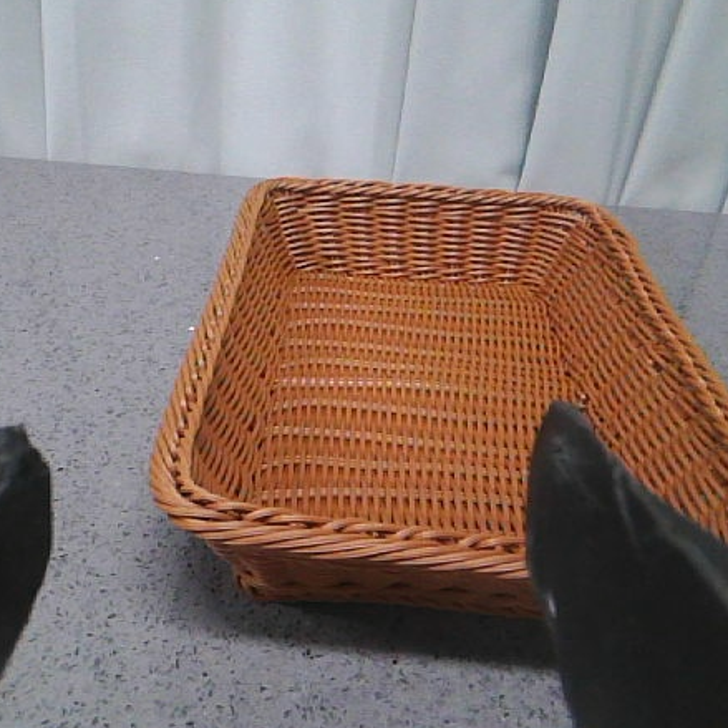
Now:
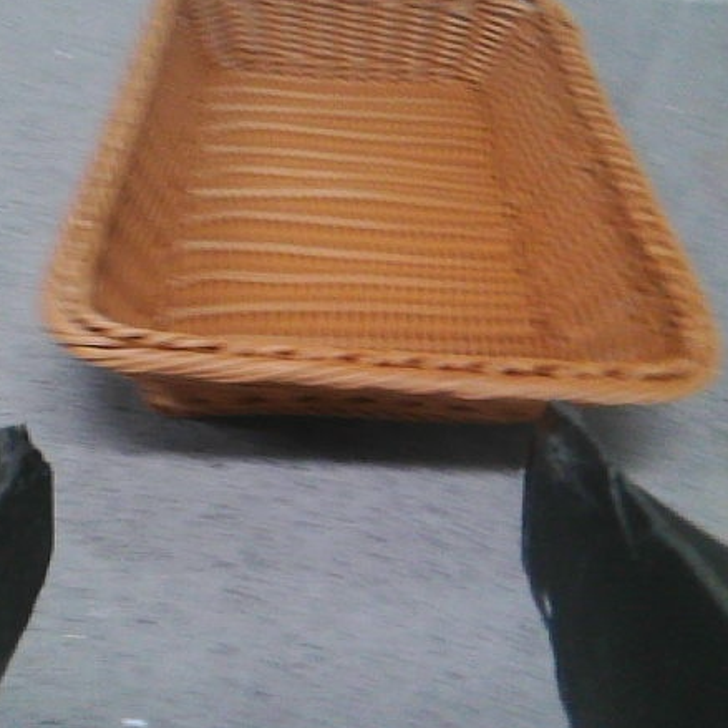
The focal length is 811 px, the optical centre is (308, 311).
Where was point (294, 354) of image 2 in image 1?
[387, 533]
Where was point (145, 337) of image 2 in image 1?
[246, 511]
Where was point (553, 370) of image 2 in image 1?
hidden
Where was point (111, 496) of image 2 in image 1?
[203, 682]
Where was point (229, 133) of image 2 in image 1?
[309, 328]
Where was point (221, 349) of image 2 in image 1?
[318, 525]
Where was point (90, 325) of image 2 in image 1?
[196, 497]
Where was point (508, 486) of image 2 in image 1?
hidden
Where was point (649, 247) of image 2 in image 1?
out of view
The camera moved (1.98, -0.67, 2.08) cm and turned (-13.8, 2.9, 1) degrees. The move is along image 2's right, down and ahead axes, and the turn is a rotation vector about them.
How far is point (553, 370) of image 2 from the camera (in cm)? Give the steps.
In image 1: hidden, so can't triangulate
Depth ≈ 27.4 cm
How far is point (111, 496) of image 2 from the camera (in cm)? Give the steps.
In image 1: (203, 682)
Lens distortion: small
With the camera's turn undone = (203, 682) rotated by (13.8, -2.9, -1) degrees = (175, 469)
Disparity in x = 175 - 111 = 64 px
Pixels from centre = 175 - 308 = -133 px
Depth = (focal length × move right - pixels from centre × move ahead) / disparity = (811 × 1.98 - (-133) × 2.08) / 64 = (1605.78 - (-276.64)) / 64 = 1882.42 / 64 = 29.4 cm
